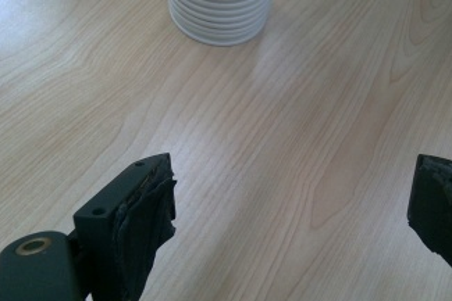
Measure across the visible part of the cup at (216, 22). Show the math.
Actual span: about 6.1 cm
Opposite edges: (175, 22), (264, 22)
Span in the image = 264 - 175 = 89 px
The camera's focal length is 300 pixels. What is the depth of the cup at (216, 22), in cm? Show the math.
Distance from the camera = focal length * actual span / span in the image = 300 * 6.1 / 89 = 20.6 cm
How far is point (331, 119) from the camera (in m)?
0.204
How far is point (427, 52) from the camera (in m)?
0.239
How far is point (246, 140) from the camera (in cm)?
18.9
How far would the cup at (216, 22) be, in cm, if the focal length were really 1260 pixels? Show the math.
Distance from the camera = focal length * actual span / span in the image = 1260 * 6.1 / 89 = 86.4 cm
